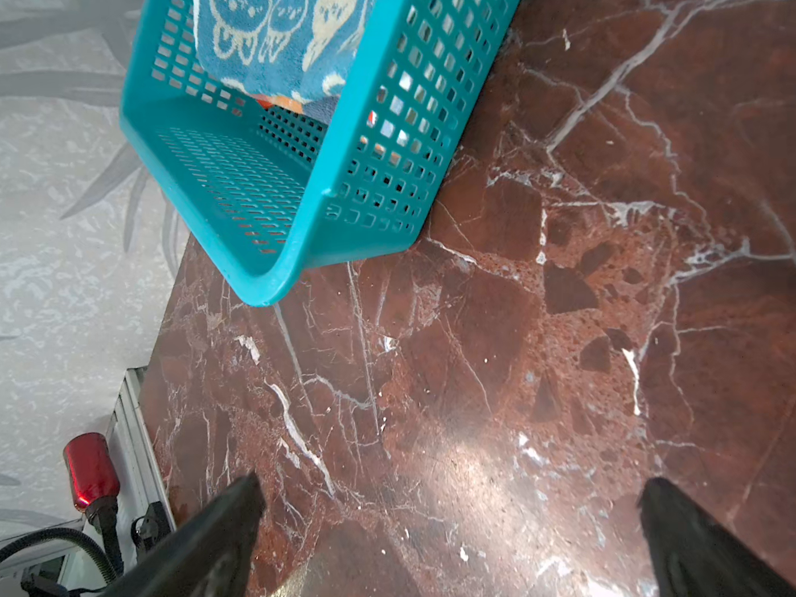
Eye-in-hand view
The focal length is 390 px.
### fingertips to the teal basket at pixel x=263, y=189 under 400 millimetres?
A: Yes
B: No
A: Yes

### For the tool to point directly at the blue towel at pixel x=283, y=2, does it move up or down in the camera picture?
A: down
B: up
B: up

### How far sideways must you move the gripper to be aligned with the blue towel?
A: 122 millimetres to the right
B: 122 millimetres to the left
B: 122 millimetres to the left

### tcp to the blue towel along the approach axis, how far
A: 432 millimetres
B: 296 millimetres
B: 296 millimetres

